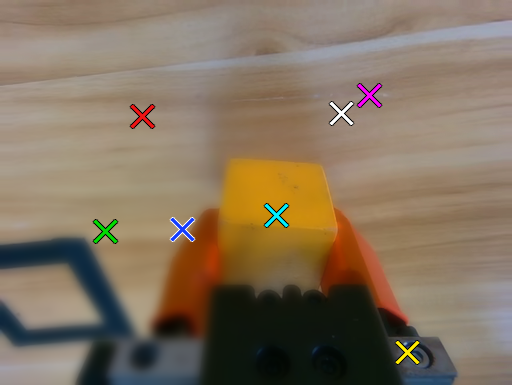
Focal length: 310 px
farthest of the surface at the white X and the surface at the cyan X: the surface at the white X
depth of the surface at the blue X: 18.1 centimeters
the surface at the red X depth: 14.4 centimeters
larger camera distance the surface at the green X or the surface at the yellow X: the surface at the green X
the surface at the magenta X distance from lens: 13.8 centimeters
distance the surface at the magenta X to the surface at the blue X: 12.0 centimeters
